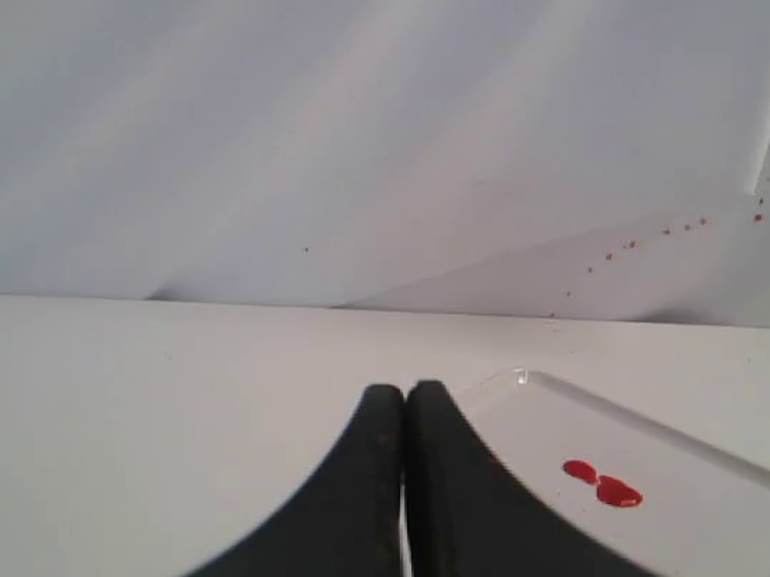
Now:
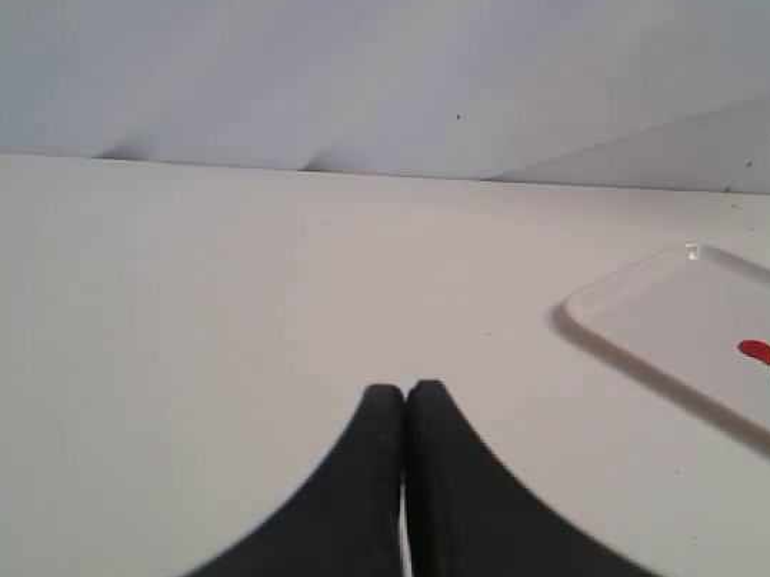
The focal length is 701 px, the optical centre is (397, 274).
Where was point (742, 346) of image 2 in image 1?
[566, 466]
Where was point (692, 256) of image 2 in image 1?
[521, 380]
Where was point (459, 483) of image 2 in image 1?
on the gripper
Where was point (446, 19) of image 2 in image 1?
[293, 160]
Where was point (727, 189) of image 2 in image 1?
[552, 315]
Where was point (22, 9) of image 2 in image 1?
out of view
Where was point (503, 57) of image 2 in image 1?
[348, 196]
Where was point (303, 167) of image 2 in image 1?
[149, 296]
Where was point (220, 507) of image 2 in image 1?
out of view
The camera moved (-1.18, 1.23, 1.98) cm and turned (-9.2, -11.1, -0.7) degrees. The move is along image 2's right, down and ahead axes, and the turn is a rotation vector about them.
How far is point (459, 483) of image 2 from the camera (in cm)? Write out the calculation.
In image 1: it moves with the camera, so can't triangulate
Depth ≈ 8.5 cm
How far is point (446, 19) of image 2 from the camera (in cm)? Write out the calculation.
In image 1: (293, 160)
Lens distortion: small
With the camera's turn undone = (293, 160) rotated by (9.2, 11.1, 0.7) degrees = (431, 41)
Shift in y = 41 - 19 = 22 px
Pixels from centre = 41 - 274 = -233 px
Depth = (focal length × move down - pixels from centre × move ahead) / shift = (701 × 1.23 - (-233) × 1.98) / 22 = (862.23 - (-461.34)) / 22 = 1323.57 / 22 = 60.2 cm
